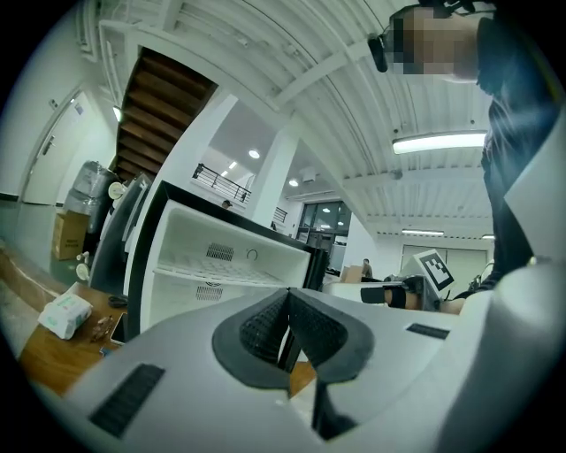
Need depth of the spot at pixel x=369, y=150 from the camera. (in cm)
171.2 cm
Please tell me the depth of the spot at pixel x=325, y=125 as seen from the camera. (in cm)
157.8 cm
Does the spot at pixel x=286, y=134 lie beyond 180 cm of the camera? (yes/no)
No
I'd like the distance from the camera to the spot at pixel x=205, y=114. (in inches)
40.0 in
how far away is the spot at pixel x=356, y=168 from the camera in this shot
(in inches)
86.2 in
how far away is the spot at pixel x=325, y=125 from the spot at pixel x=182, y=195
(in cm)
206.5 cm
